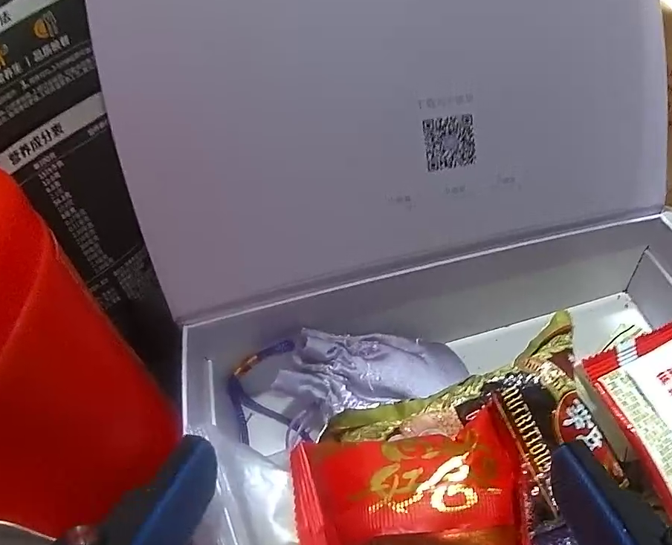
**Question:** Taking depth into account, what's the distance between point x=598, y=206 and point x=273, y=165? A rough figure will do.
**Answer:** 0.13 metres

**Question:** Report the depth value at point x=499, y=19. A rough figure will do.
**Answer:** 0.13 metres

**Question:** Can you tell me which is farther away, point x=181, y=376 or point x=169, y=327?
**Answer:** Point x=169, y=327

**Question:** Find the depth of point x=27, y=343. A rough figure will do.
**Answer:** 0.08 metres

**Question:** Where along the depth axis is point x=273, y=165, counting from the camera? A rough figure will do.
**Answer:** 0.15 metres

